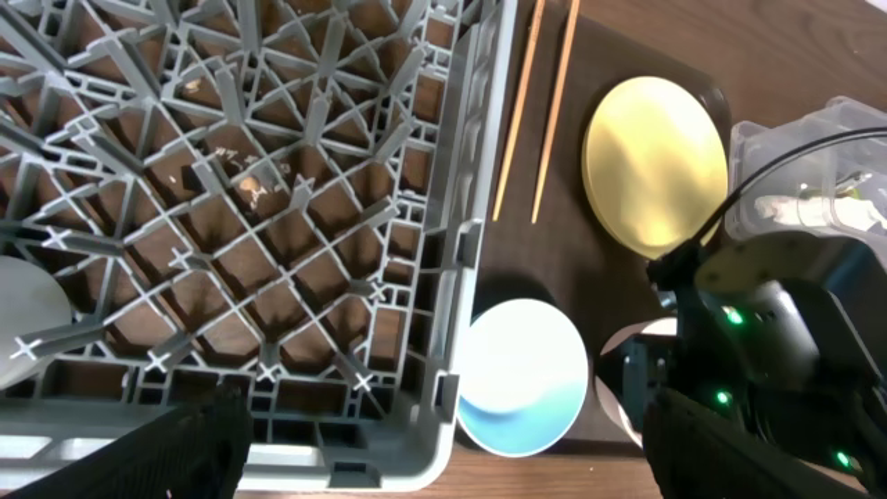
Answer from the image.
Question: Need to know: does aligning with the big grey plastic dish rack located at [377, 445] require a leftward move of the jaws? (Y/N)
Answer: Y.

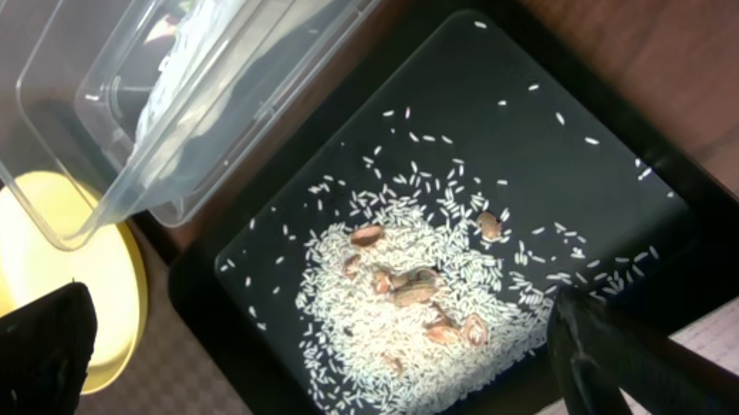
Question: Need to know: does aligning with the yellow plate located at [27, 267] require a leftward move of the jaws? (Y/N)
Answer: Y.

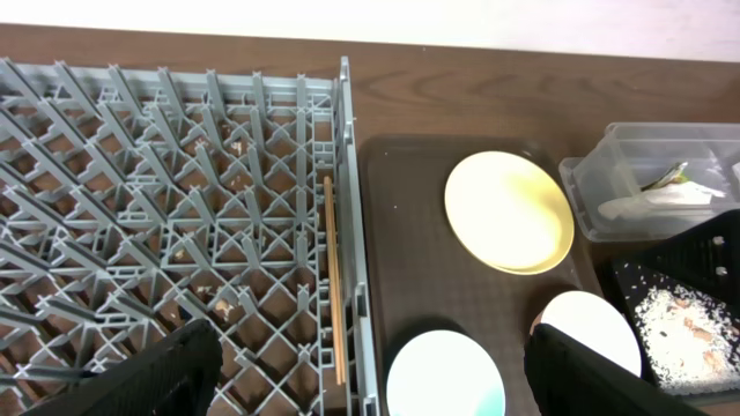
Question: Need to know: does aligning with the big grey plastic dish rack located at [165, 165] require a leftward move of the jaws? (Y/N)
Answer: Y.

